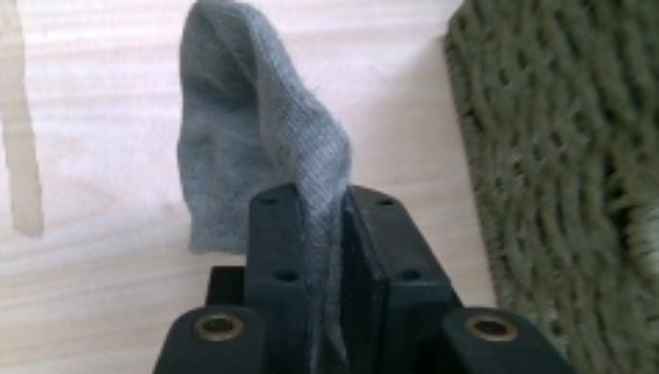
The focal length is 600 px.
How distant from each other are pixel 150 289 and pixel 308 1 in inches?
4.70

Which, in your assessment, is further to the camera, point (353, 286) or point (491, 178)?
point (491, 178)

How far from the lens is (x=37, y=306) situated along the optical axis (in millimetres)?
179

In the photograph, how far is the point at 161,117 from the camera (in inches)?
8.04

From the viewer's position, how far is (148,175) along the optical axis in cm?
19.8

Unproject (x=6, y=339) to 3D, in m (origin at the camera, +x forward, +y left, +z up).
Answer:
(0.175, 0.100, -0.047)

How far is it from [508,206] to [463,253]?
24mm

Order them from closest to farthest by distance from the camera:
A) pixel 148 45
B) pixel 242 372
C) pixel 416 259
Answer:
pixel 242 372
pixel 416 259
pixel 148 45

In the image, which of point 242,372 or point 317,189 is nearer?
point 242,372

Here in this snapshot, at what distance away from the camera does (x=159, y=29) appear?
0.697 feet

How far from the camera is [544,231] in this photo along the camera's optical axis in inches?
7.32

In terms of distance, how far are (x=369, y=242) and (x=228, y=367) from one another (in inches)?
1.38

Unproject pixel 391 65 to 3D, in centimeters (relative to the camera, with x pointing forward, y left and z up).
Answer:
(22.9, -2.2, 4.4)

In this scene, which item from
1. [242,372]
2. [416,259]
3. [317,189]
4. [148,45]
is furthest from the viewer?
[148,45]

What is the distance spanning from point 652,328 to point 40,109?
0.623ft

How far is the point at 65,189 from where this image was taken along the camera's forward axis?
0.625ft

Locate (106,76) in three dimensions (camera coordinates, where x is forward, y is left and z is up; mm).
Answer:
(204, 76, 38)

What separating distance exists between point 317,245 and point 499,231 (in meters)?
0.11

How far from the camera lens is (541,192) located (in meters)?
0.18

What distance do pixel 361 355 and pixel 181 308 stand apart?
0.11 meters

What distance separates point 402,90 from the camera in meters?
0.23

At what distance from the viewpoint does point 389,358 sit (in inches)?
3.32

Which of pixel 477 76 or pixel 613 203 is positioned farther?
pixel 477 76
